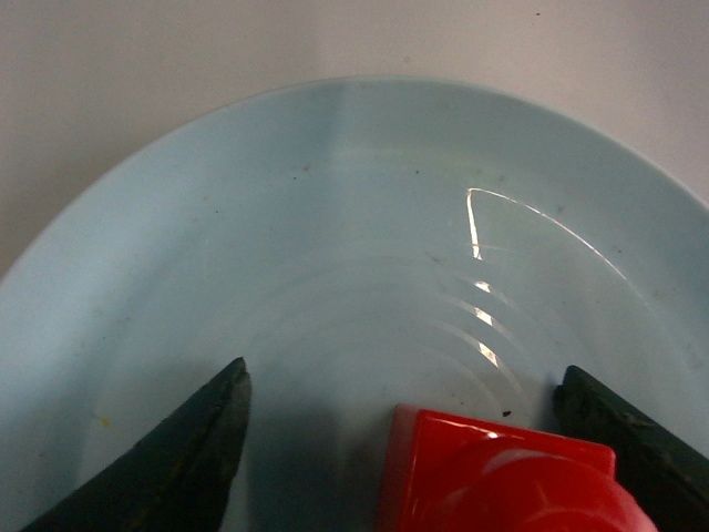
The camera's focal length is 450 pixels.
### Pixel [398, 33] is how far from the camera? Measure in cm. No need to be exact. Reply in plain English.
14 centimeters or so.

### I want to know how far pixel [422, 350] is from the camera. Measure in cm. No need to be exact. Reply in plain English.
It's about 11 centimeters away.

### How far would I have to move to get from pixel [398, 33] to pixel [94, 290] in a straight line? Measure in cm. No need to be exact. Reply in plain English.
~11 centimeters

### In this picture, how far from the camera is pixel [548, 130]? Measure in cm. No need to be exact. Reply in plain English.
Roughly 11 centimeters.

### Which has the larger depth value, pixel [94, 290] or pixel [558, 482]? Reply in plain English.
Pixel [94, 290], by depth.

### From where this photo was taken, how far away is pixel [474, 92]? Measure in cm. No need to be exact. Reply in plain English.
Depth: 11 centimeters.

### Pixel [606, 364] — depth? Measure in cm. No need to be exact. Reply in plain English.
It's roughly 11 centimeters from the lens.

